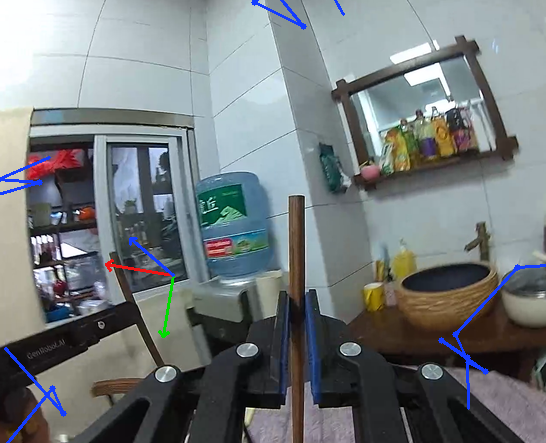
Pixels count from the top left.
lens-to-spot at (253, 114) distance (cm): 110
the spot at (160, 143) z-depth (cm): 110
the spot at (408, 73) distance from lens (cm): 97
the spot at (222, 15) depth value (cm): 124
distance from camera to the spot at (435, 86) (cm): 89
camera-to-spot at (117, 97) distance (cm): 94
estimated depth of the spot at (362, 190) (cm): 122
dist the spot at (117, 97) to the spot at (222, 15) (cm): 85
